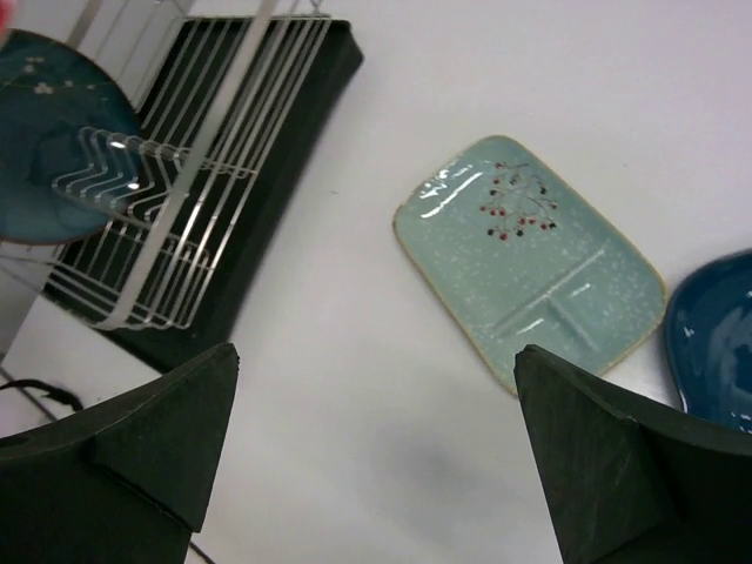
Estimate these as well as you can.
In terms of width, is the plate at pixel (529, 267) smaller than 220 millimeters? yes
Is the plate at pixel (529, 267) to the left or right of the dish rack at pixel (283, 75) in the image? right
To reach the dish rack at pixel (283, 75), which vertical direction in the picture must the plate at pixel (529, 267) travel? up
